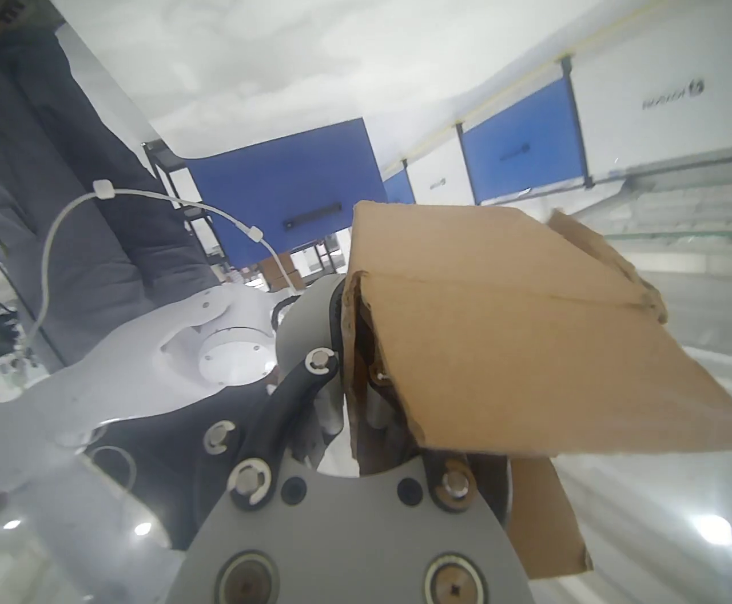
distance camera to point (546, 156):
2811 millimeters
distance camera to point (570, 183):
2733 millimeters
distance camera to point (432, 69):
412 millimeters
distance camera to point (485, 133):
3377 millimeters
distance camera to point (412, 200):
5208 millimeters
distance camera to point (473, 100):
3007 millimeters
